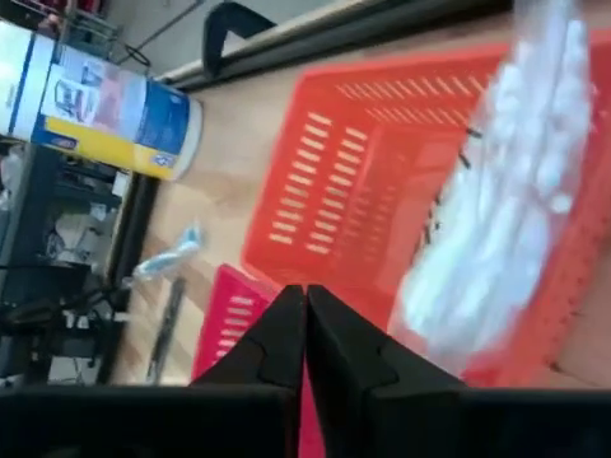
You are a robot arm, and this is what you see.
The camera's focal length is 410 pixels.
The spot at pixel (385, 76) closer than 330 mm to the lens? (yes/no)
Yes
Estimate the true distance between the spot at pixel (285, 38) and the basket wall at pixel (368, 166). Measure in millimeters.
150 mm
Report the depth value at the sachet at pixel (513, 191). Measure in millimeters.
97 mm
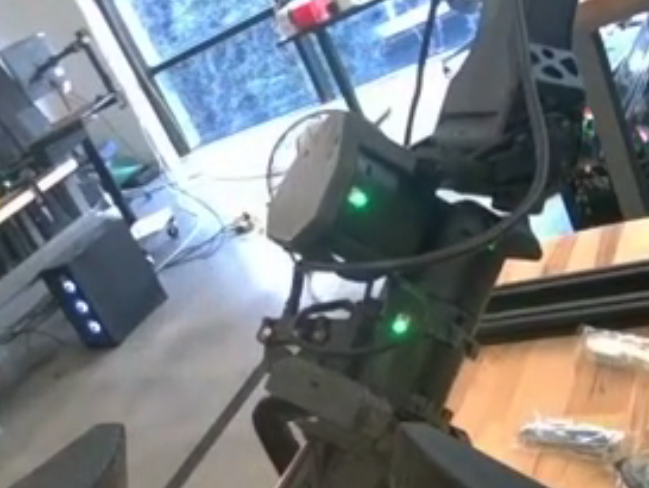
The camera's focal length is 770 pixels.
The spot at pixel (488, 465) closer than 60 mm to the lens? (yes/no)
No
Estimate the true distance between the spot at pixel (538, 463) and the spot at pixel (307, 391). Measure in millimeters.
262 mm
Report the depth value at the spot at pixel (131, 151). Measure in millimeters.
5018 mm
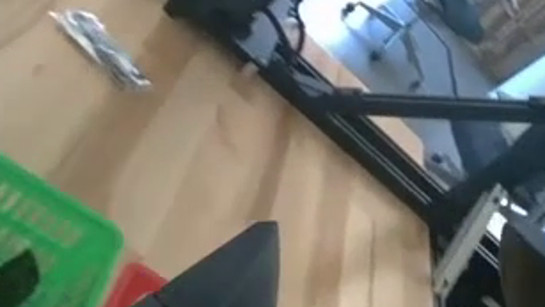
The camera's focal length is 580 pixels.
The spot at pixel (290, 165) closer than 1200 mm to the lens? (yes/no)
Yes
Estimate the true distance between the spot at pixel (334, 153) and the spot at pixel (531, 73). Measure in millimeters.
4121 mm
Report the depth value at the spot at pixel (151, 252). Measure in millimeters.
407 mm
